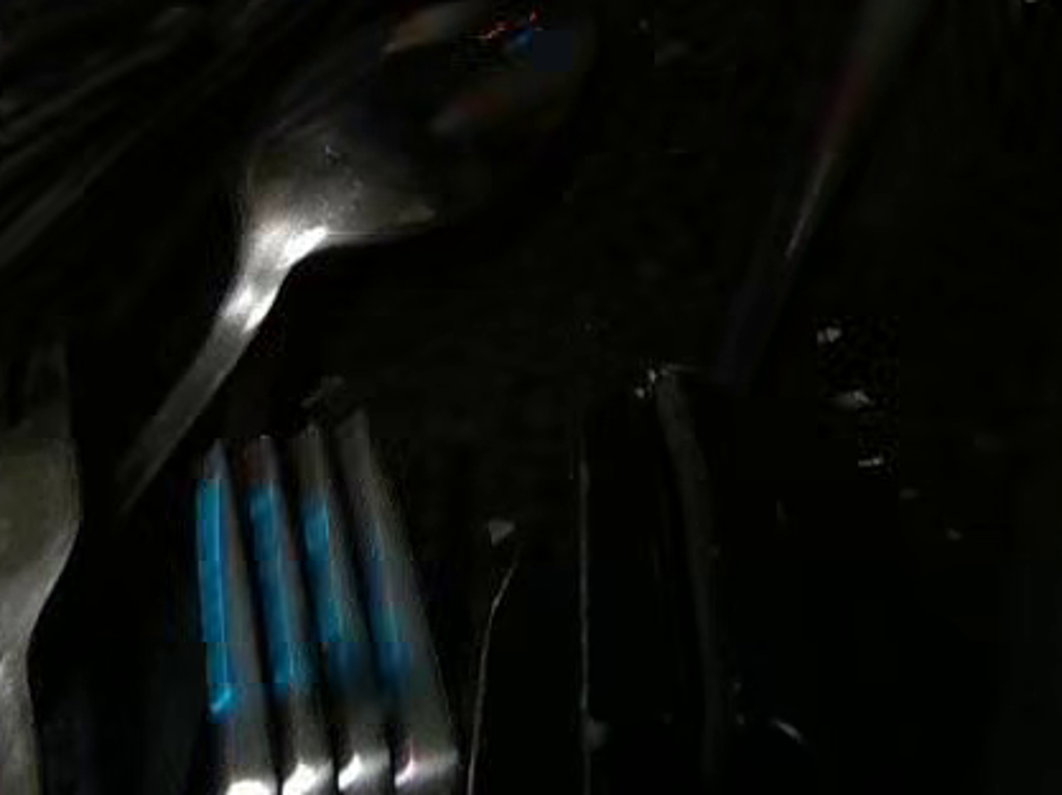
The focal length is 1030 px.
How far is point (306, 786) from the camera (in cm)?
7.9
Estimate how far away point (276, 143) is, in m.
0.124
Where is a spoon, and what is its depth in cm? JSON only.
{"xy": [388, 141], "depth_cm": 12.4}
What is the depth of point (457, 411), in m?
0.109
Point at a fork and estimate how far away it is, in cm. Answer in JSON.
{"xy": [355, 791], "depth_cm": 7.8}
